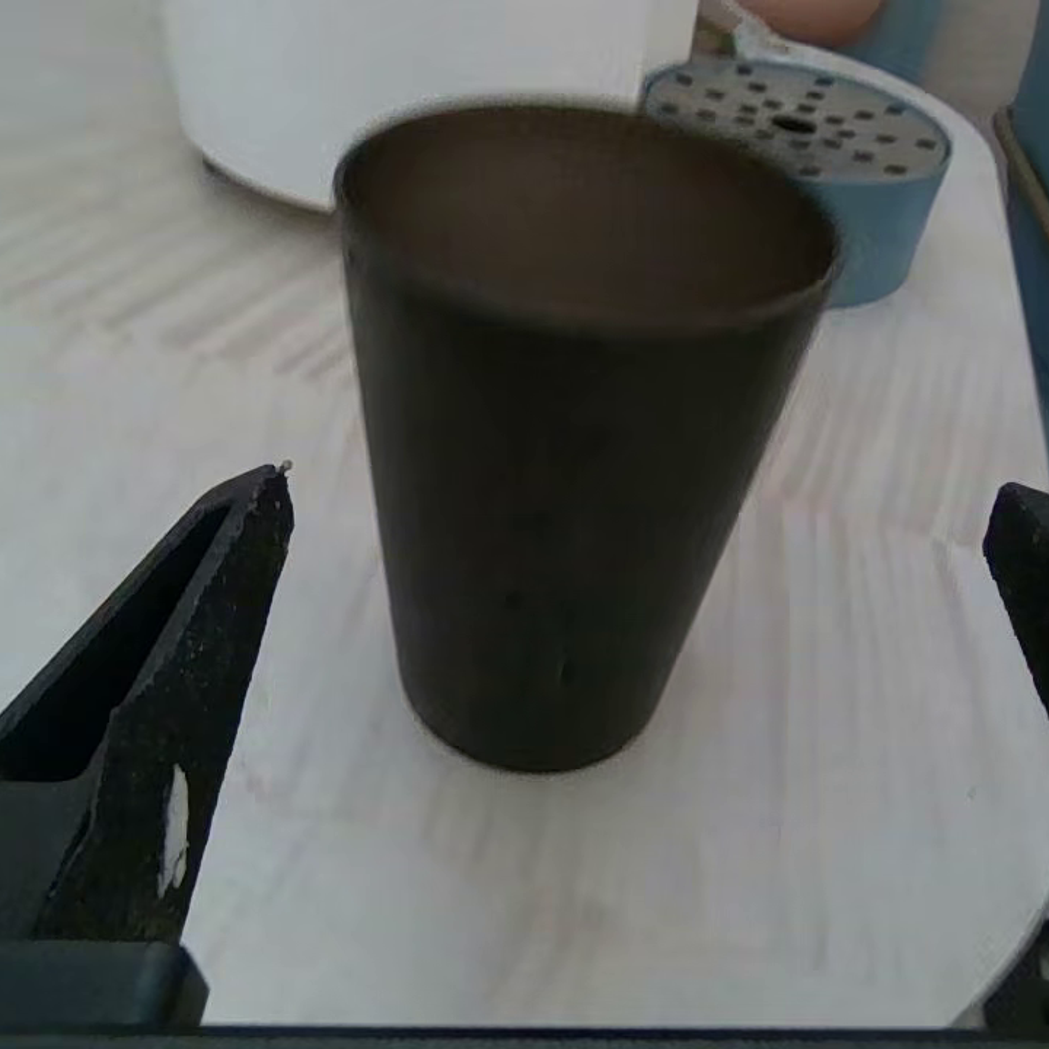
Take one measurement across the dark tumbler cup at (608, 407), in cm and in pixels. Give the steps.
Real size ~ 12.9 cm
Endpoints: (574, 106), (645, 723)
Size in the image = sqrt((645 - 574)**2 + (723 - 106)**2) = 621 px
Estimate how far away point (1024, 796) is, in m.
0.220
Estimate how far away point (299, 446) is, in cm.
30.0
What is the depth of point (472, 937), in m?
0.186
